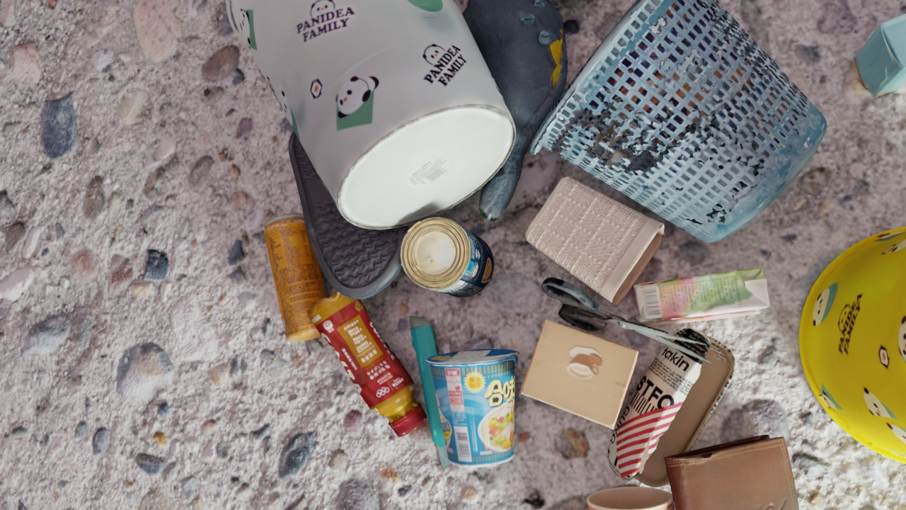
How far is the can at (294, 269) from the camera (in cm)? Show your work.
Edge pixels: (285, 215), (311, 339)
Actual size ≈ 15.1 cm
Apparent size = √((311 − 285)² + (339 − 215)²) = 127 px
Focal length ≈ 650 px
Distance from the camera = focal length × actual size ÷ apparent size = 650 × 15.1 ÷ 127 = 77.3 cm
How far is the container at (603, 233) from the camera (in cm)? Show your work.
Edge pixels: (544, 203), (643, 270)
Actual size ≈ 12.4 cm
Apparent size = √((643 − 544)² + (270 − 203)²) = 120 px
Distance from the camera = focal length × actual size ÷ apparent size = 650 × 12.4 ÷ 120 = 67.2 cm
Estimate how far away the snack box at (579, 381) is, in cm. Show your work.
Edge pixels: (531, 359), (626, 393)
Actual size ≈ 10.1 cm
Apparent size = √((626 − 531)² + (393 − 359)²) = 101 px
Distance from the camera = focal length × actual size ÷ apparent size = 650 × 10.1 ÷ 101 = 65.0 cm
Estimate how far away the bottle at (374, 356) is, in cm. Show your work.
Edge pixels: (326, 297), (415, 429)
Actual size ≈ 17.6 cm
Apparent size = √((415 − 326)² + (429 − 297)²) = 159 px
Distance from the camera = focal length × actual size ÷ apparent size = 650 × 17.6 ÷ 159 = 71.9 cm
